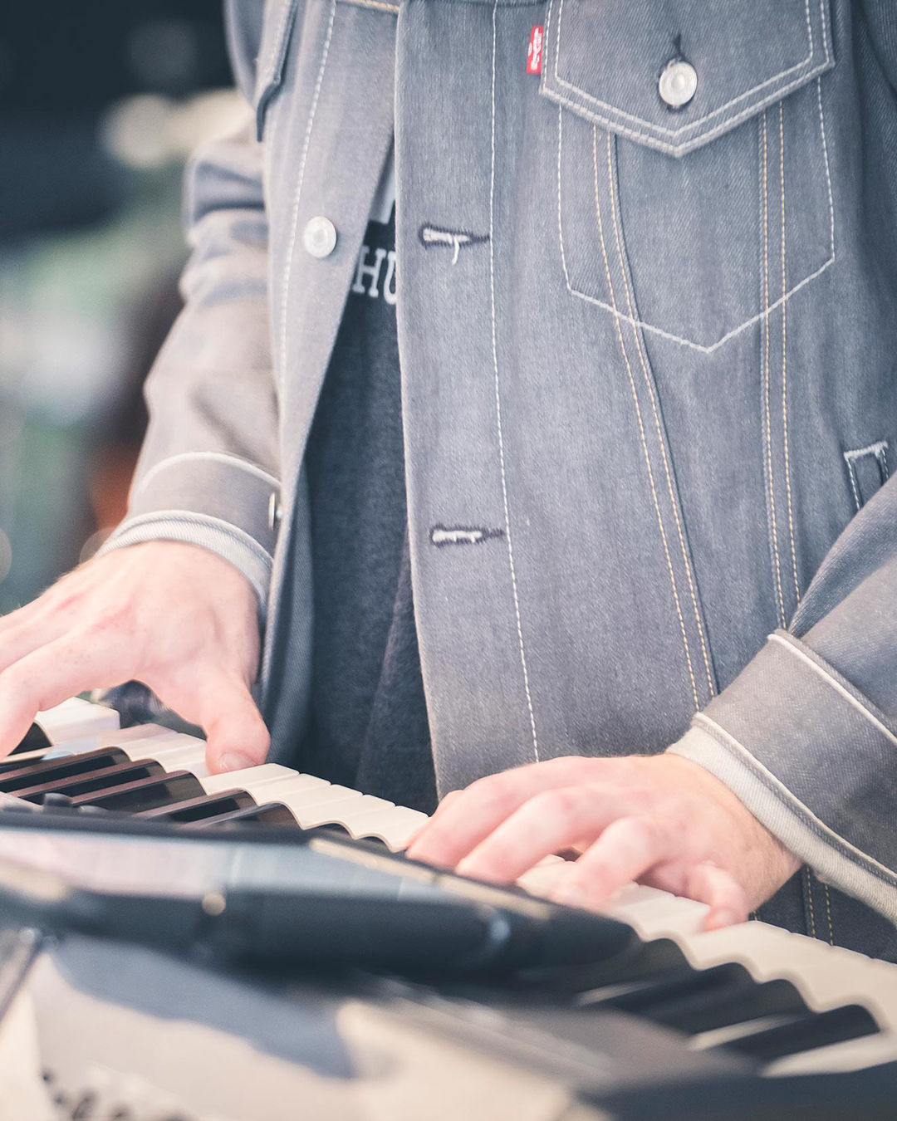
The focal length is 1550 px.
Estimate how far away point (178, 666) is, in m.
0.800
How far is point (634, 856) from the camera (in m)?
0.585
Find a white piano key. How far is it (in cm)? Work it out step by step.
Pixel: (95, 742)
Endpoints: (3, 760), (176, 733)
Size in pixels = √((176 - 3)² + (760 - 733)²) = 175 px
Physical size ≈ 8.7 cm
Depth = focal length · physical size / size in pixels = 1550 · 8.7 / 175 = 77.1 cm
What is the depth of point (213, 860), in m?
0.497
